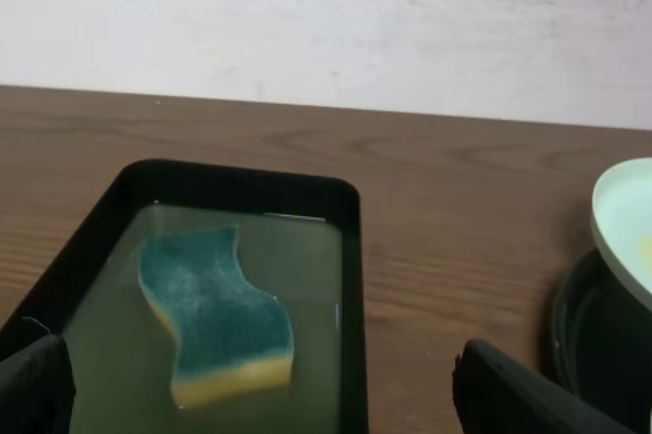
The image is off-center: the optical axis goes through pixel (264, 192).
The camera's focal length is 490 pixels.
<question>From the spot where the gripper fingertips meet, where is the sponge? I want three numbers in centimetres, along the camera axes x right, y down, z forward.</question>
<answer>[-2.1, 3.8, 17.7]</answer>
